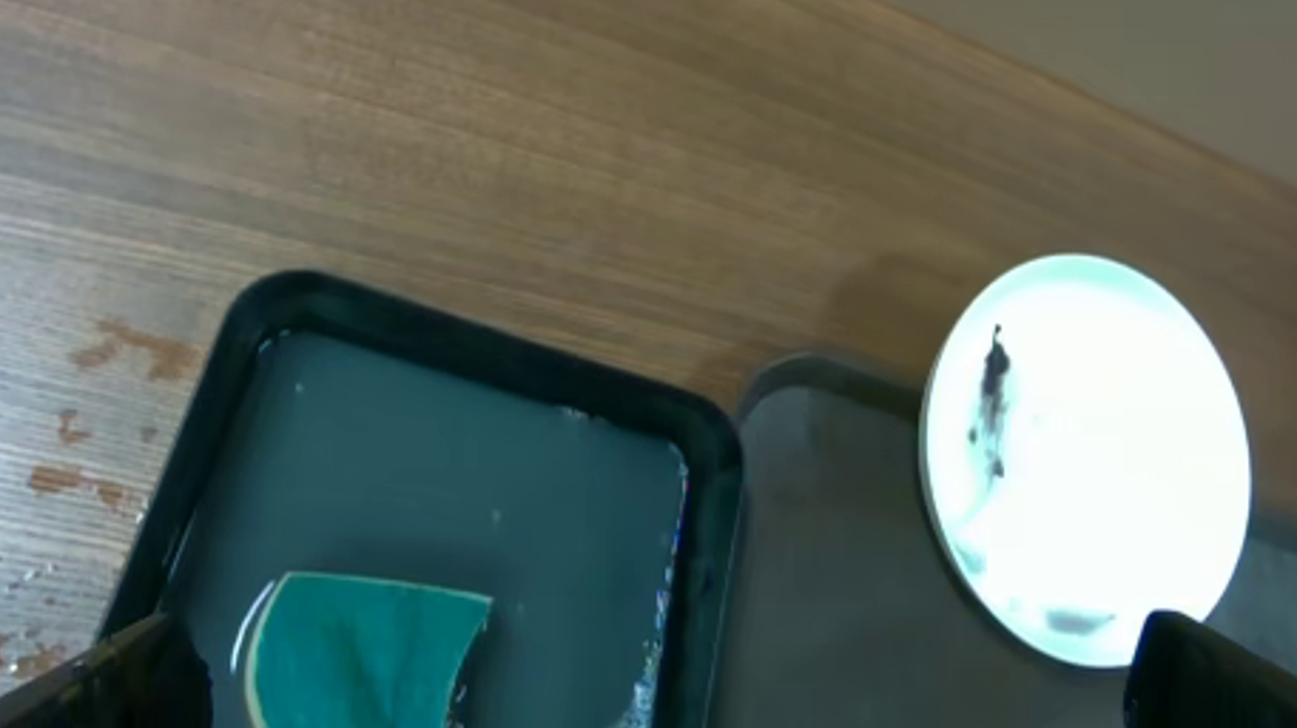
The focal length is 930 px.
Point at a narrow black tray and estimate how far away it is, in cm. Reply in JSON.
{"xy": [413, 447], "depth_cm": 34.0}
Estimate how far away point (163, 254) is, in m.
0.33
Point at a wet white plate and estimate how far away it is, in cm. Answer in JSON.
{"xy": [1082, 464], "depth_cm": 44.0}
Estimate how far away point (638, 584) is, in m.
0.35
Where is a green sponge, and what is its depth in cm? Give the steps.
Location: (362, 638)
Opposite edges: (249, 706), (447, 718)
Span in pixels = √((447 − 249)² + (718 − 706)²) = 198 px
Physical span ≈ 5.8 cm
Distance from the camera = focal length × physical span / span in pixels = 930 × 5.8 / 198 = 27.2 cm
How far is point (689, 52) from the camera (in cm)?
45.9
